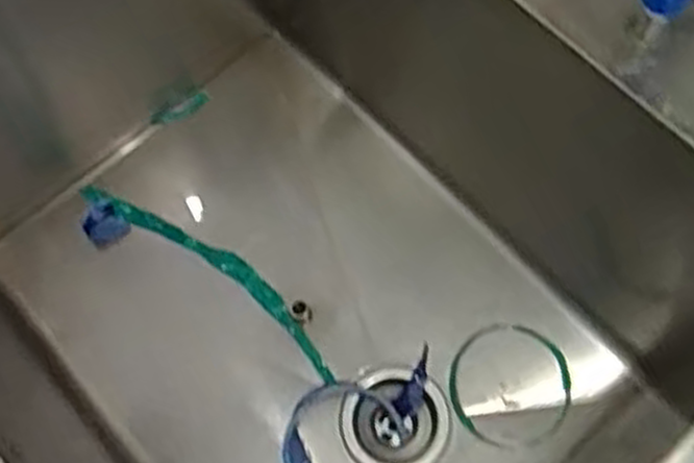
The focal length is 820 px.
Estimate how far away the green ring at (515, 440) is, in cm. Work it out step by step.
Edges: (509, 324), (509, 449)
Physical span ≈ 13.2 cm
Span in pixels = 449 − 324 = 125 px
Depth = focal length × physical span ÷ span in pixels = 820 × 13.2 ÷ 125 = 86.6 cm
